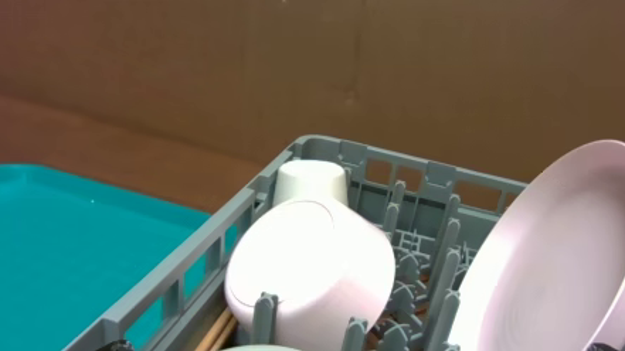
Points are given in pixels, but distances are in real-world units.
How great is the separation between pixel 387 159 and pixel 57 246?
12.56 inches

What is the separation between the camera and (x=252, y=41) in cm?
62.2

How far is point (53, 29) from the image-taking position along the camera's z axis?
720 mm

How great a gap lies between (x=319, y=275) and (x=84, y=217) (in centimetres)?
30.3

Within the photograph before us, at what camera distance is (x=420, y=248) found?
19.26 inches

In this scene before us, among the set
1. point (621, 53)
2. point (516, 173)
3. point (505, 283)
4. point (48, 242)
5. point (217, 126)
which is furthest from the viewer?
point (217, 126)

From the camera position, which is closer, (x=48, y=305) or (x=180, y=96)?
(x=48, y=305)

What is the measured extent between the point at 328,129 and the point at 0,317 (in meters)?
0.41

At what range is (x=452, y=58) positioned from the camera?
54.5 cm

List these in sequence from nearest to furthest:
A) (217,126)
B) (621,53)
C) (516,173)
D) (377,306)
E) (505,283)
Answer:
1. (377,306)
2. (505,283)
3. (621,53)
4. (516,173)
5. (217,126)

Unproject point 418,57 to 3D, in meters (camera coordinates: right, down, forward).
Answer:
(0.131, -0.144, 0.558)

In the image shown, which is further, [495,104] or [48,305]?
[495,104]

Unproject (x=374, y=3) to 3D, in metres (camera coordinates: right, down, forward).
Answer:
(0.076, -0.205, 0.554)

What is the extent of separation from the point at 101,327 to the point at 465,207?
363 millimetres

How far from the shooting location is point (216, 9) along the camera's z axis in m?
0.62

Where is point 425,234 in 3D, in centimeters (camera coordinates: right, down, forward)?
(12.5, 6.5, 49.2)

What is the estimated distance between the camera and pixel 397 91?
1.903ft

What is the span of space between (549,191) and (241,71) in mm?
441

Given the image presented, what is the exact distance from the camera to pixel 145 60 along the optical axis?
27.02 inches

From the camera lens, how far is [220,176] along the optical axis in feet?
2.01

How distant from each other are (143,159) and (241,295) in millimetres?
398

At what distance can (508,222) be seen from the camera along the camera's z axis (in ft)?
1.19

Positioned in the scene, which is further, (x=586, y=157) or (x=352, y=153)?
(x=352, y=153)
